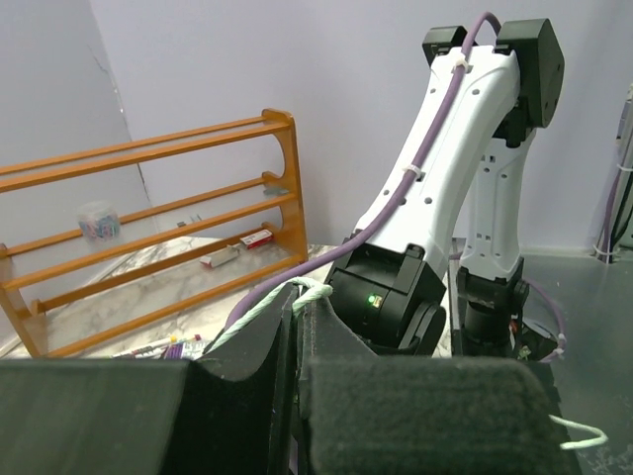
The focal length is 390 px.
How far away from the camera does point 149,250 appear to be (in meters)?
0.92

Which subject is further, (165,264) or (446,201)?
(165,264)

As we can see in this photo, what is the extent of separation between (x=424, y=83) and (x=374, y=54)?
108 millimetres

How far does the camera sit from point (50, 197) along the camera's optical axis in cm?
73.1

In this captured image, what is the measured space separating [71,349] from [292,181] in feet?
1.51

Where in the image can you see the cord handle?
(249, 314)

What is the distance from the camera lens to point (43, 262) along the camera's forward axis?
2.005 ft

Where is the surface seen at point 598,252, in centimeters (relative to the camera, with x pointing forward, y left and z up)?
(75.6, -54.9, -2.0)

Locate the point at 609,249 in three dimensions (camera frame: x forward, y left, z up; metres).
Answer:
(0.742, -0.561, -0.014)

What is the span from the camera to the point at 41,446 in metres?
0.03

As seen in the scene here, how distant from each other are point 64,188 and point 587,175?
3.301 ft

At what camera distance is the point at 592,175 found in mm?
715

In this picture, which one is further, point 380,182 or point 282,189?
point 380,182

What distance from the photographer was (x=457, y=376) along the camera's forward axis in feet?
0.11

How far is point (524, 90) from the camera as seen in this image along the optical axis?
31.7 cm

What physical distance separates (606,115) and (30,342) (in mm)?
994

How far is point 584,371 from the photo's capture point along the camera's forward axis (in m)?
0.52

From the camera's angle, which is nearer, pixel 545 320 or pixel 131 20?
pixel 545 320
